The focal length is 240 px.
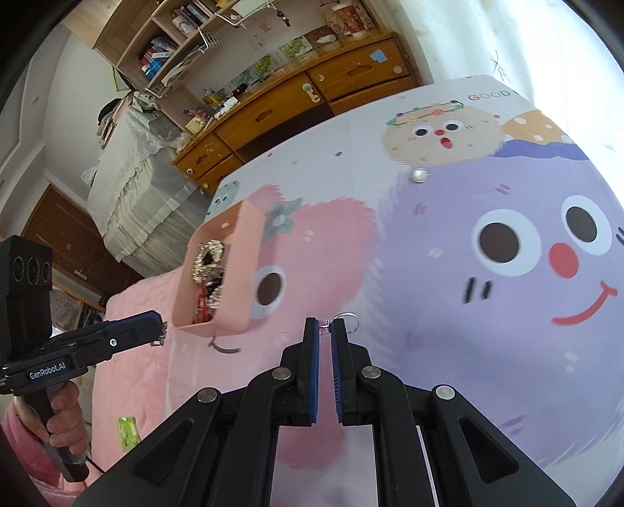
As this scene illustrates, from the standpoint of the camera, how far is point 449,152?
0.234 m

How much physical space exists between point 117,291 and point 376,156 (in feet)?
11.693

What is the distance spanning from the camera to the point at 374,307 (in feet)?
0.665

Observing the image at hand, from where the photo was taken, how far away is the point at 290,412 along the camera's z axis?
2.64 inches

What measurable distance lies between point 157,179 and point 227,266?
123.6cm

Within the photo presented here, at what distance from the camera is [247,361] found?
247 mm

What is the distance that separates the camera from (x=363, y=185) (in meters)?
0.280

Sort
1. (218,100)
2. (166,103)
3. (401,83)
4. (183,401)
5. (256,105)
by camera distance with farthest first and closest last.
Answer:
(218,100), (166,103), (256,105), (401,83), (183,401)

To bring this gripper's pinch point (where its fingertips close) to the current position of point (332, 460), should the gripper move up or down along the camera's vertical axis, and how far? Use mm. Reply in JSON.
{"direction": "down", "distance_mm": 125}

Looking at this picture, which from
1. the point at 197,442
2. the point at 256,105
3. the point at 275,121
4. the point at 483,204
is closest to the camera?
the point at 197,442

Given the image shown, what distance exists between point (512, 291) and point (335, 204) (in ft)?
0.717

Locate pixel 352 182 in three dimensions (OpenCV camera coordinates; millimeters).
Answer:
(38, -109, 290)

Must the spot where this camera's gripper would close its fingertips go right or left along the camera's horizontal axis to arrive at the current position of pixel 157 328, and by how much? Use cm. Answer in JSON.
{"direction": "left", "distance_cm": 11.9}

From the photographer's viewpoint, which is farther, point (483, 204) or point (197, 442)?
point (483, 204)

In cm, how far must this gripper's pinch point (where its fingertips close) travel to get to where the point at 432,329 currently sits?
9.4

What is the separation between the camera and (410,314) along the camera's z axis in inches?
7.22

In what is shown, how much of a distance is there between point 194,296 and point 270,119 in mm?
824

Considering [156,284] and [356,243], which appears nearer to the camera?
[356,243]

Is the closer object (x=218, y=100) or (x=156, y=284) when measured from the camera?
(x=156, y=284)

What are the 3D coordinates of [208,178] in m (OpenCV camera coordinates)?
(-0.621, -0.486, 1.129)

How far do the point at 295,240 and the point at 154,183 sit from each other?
124.8 cm

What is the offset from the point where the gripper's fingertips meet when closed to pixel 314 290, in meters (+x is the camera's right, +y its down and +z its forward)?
(-0.010, -0.014, 0.116)

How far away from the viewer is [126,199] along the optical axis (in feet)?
3.892

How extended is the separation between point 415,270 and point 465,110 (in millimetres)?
274

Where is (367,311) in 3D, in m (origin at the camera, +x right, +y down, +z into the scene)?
(0.039, 0.037, 0.205)

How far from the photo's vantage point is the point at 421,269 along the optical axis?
19.6 cm

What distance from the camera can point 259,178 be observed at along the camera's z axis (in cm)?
43.7
